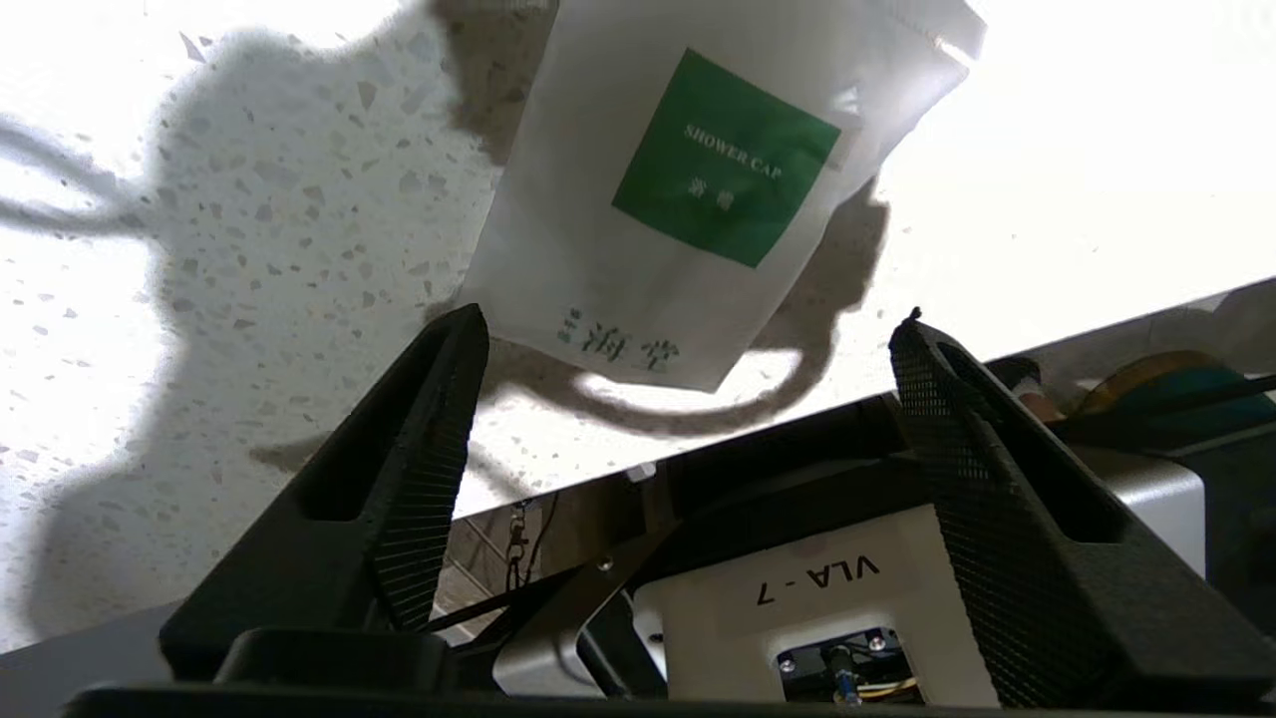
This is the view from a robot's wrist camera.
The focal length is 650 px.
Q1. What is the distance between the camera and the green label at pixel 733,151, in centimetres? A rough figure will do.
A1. 11

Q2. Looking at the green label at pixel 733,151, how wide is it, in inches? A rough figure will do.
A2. 1

